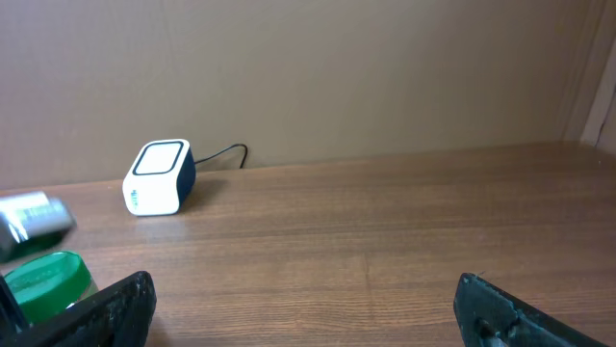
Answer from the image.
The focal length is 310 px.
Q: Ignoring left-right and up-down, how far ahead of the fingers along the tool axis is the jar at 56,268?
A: Approx. 5 inches.
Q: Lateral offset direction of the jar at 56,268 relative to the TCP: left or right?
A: Left.
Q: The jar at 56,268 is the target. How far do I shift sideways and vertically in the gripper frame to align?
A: Left 8 inches, down 4 inches.
